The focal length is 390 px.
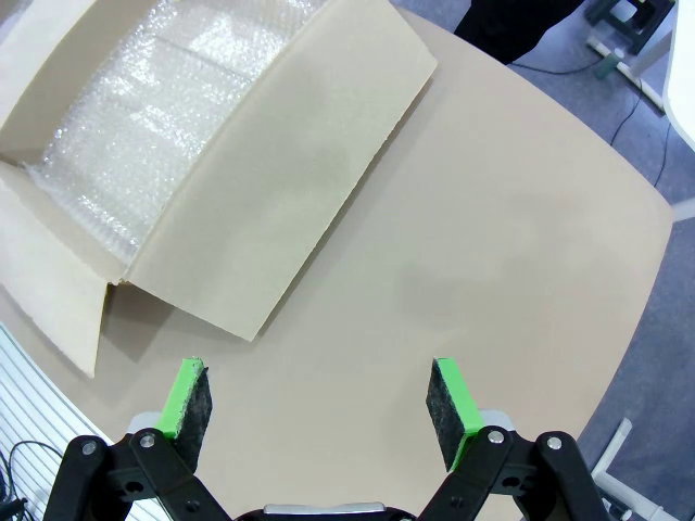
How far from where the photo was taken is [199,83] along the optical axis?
14.91 inches

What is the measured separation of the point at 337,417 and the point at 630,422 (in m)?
1.40

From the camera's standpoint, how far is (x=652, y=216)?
37.5 cm

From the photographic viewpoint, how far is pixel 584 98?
124.7cm

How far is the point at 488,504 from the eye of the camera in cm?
34.7

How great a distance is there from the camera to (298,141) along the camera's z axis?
0.29m

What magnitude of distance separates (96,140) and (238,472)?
39.8 cm

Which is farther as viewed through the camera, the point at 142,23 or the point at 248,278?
the point at 142,23

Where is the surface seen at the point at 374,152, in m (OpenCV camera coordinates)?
(0.023, -0.101, 0.334)

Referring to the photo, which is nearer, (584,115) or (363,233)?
(363,233)

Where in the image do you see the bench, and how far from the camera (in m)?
[489, 250], 0.370 m

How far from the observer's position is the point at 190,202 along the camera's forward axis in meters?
0.26

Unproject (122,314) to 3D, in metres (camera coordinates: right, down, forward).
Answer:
(-0.237, 0.048, 0.365)

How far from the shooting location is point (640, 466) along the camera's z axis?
1.12 metres

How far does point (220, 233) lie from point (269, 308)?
0.08 meters

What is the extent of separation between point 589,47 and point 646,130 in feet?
1.42

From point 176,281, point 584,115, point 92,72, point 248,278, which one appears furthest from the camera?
point 584,115

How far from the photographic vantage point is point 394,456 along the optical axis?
35.4cm
